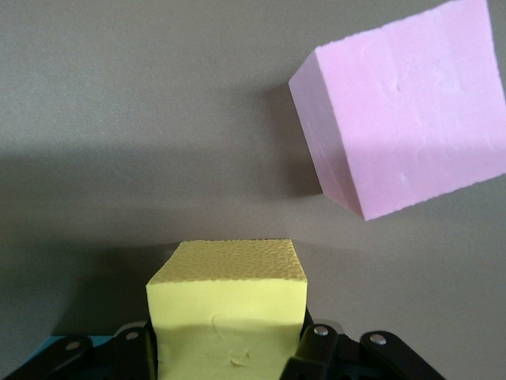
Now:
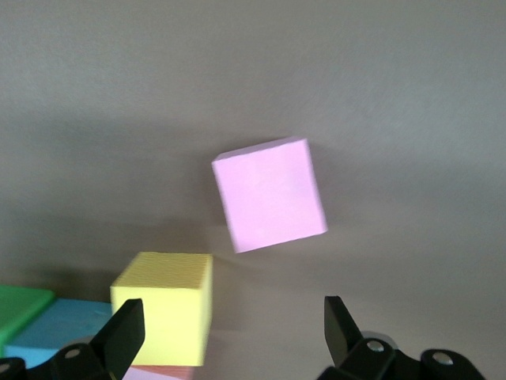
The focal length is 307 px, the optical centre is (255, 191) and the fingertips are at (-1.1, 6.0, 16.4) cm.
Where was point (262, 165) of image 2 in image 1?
[406, 48]
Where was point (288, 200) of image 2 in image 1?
[454, 112]
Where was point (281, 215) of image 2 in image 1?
[442, 143]
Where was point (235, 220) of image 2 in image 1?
[356, 161]
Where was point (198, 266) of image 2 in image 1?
[281, 252]
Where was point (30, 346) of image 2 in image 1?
out of view
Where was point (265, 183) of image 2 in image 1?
[411, 82]
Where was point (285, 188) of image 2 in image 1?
[448, 90]
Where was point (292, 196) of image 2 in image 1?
[461, 105]
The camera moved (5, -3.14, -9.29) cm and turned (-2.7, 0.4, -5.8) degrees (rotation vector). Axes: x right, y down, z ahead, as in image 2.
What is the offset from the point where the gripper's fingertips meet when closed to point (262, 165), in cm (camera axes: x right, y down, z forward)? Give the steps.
Match in image 1: (406, 48)
Lens distortion: small
Corrected for the turn = (406, 48) rotated by (2.7, -0.4, 5.8) degrees = (421, 47)
Disparity in x = 421 - 262 = 159 px
Pixels from centre = 421 - 255 = 166 px
Depth = (focal length · move right - pixels from centre · move ahead) / disparity = (307 · 5 - 166 · (-9.29)) / 159 = (1535 - (-1542.14)) / 159 = 3077.14 / 159 = 19.4 cm
Right of the camera = (x - centre x) · depth / focal length = (262 - 255) · 19.4 / 307 = 0.4 cm
Down from the camera = (y - centre y) · depth / focal length = (165 - 191) · 19.4 / 307 = -1.6 cm
From the fingertips = (right, down, depth) - fingertips = (0.4, -1.6, 19.4) - (-1.1, 6.0, 16.4) = (1.5, -7.6, 3.0) cm
Between the fingers? no
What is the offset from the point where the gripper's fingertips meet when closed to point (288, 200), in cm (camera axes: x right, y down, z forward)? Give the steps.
Match in image 1: (454, 112)
Lens distortion: small
Corrected for the turn = (454, 112) rotated by (2.7, -0.4, 5.8) degrees = (461, 117)
Disparity in x = 461 - 288 = 173 px
Pixels from centre = 461 - 255 = 206 px
Depth = (focal length · move right - pixels from centre · move ahead) / disparity = (307 · 5 - 206 · (-9.29)) / 173 = (1535 - (-1913.74)) / 173 = 3448.74 / 173 = 19.9 cm
Right of the camera = (x - centre x) · depth / focal length = (288 - 255) · 19.9 / 307 = 2.1 cm
Down from the camera = (y - centre y) · depth / focal length = (200 - 191) · 19.9 / 307 = 0.6 cm
From the fingertips = (right, down, depth) - fingertips = (2.1, 0.6, 19.9) - (-1.1, 6.0, 16.4) = (3.2, -5.4, 3.5) cm
Between the fingers? no
